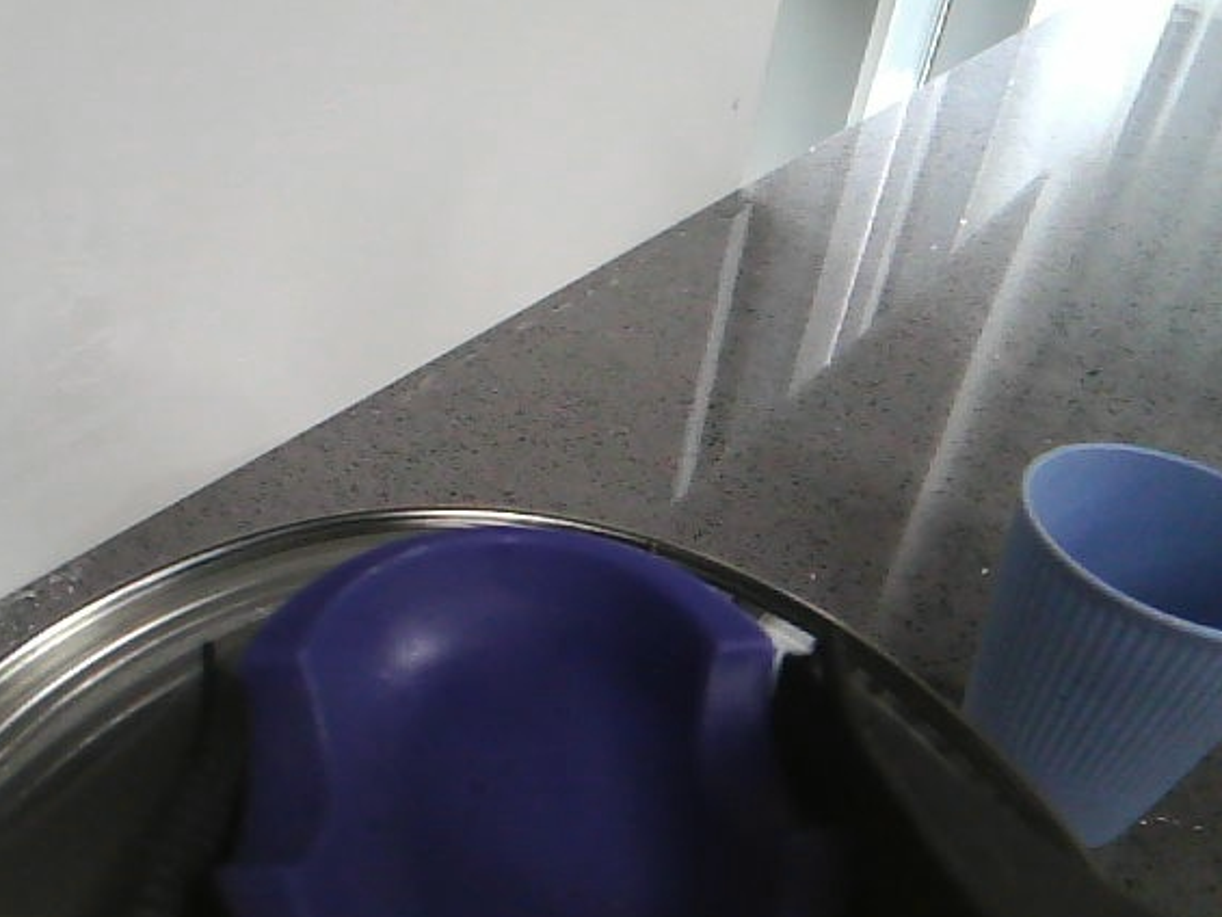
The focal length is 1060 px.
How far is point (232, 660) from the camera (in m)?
0.105
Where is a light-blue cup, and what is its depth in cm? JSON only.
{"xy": [1097, 682], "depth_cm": 29.2}
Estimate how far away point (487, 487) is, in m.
0.447
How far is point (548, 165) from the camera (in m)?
0.520
